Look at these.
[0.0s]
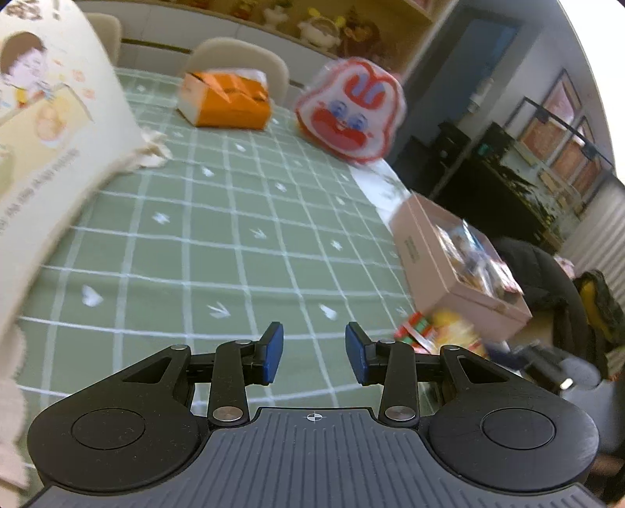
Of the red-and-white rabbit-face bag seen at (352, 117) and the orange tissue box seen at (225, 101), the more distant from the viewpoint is the red-and-white rabbit-face bag.
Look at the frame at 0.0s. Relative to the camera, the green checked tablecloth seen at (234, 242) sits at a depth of 27 centimetres.
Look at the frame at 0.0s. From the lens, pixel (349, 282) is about 31 centimetres away.
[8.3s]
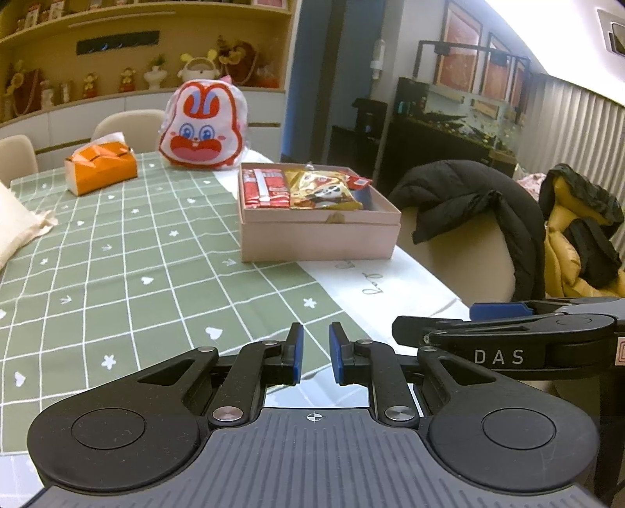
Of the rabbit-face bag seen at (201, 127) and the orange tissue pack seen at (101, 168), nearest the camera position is the orange tissue pack.
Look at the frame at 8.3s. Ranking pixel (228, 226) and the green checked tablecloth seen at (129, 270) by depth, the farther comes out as pixel (228, 226).
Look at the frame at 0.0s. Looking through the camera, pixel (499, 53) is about 174 centimetres away.
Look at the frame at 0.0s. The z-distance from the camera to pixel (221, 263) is 25 centimetres.
